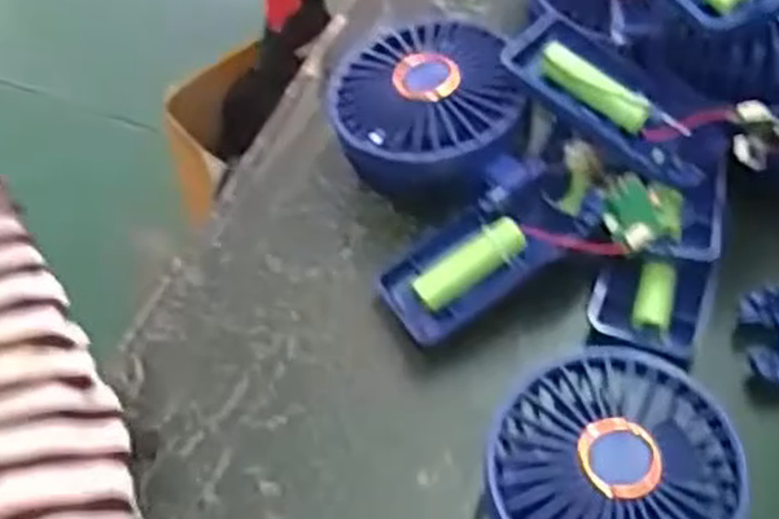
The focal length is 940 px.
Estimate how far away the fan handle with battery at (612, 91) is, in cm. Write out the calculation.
Edges: (514, 38), (709, 165)
True span ≈ 9.9 cm
Apparent span = √((709 - 514)² + (165 - 38)²) = 233 px
Distance from the camera = focal length · true span / apparent span = 940 · 9.9 / 233 = 39.9 cm
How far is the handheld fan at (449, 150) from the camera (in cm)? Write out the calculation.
Edges: (405, 22), (486, 313)
True span ≈ 13.3 cm
Apparent span = √((486 - 405)² + (313 - 22)²) = 302 px
Distance from the camera = focal length · true span / apparent span = 940 · 13.3 / 302 = 41.4 cm
